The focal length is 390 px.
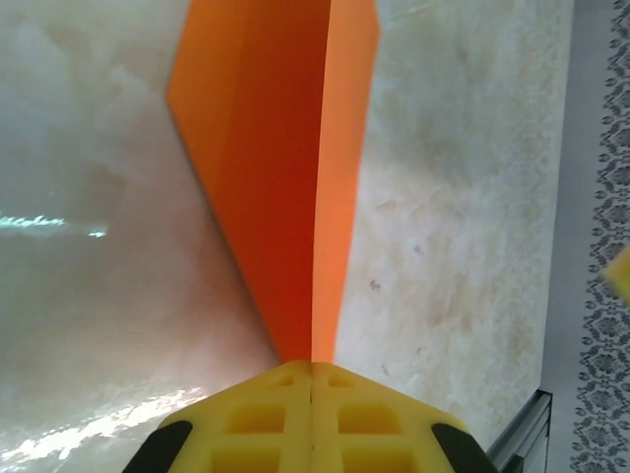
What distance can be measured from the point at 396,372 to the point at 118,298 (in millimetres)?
182

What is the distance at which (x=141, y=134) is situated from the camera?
11.4 cm

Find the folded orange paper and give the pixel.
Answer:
(285,176)

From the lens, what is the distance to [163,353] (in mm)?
125

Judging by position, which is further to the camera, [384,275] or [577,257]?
[577,257]

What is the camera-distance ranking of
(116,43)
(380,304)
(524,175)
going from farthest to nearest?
(524,175) → (380,304) → (116,43)

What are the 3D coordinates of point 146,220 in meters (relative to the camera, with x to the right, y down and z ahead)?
(-0.050, -0.006, 0.118)

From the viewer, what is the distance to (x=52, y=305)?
10.1 centimetres

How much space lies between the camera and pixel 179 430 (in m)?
0.061

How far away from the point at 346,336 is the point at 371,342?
0.086 feet

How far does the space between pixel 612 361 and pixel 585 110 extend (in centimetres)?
40.3

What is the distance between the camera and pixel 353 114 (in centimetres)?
18.6

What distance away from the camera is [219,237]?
5.41 inches

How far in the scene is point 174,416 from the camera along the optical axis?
0.216ft

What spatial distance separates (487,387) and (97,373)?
0.384m

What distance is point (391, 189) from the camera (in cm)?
22.2

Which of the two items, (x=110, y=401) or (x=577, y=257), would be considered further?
(x=577, y=257)

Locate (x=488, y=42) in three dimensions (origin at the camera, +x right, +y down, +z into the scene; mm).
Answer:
(149, -163, 317)
